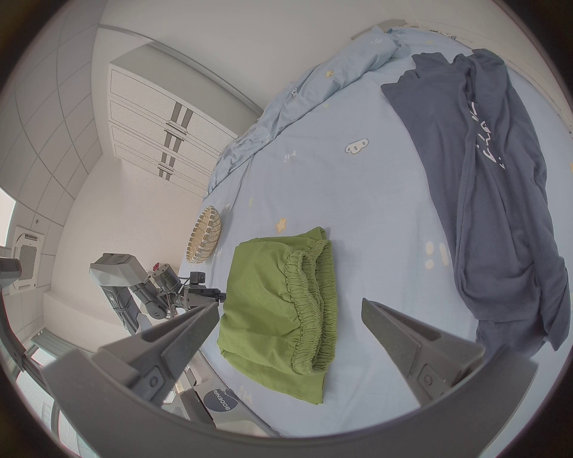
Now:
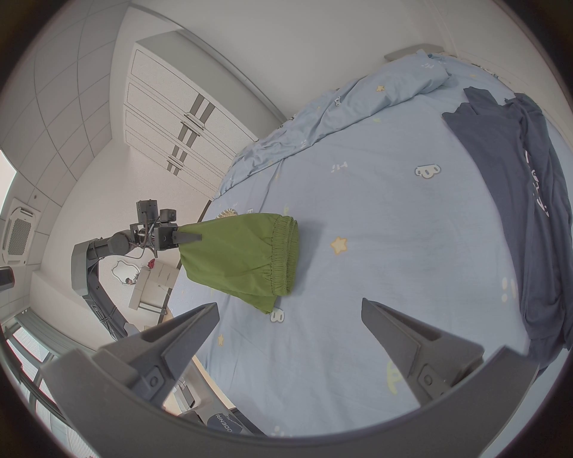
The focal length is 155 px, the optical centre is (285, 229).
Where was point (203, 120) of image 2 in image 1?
[185, 125]
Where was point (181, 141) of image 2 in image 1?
[168, 147]
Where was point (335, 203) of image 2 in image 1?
[282, 189]
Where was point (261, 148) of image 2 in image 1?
[237, 146]
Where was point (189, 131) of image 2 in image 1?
[173, 137]
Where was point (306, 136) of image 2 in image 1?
[269, 130]
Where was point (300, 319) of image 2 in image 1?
hidden
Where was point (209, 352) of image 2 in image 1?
hidden
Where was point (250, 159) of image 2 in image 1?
[228, 158]
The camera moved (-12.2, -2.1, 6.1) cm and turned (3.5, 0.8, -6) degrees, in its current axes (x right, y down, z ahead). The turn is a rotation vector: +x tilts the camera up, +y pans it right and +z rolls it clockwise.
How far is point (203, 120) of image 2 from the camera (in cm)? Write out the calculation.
In image 1: (185, 125)
Lens distortion: too large to triangulate
Depth by eye ≈ 111.6 cm
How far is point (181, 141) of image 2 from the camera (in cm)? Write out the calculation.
In image 1: (168, 147)
Lens distortion: too large to triangulate
Depth by eye ≈ 136.4 cm
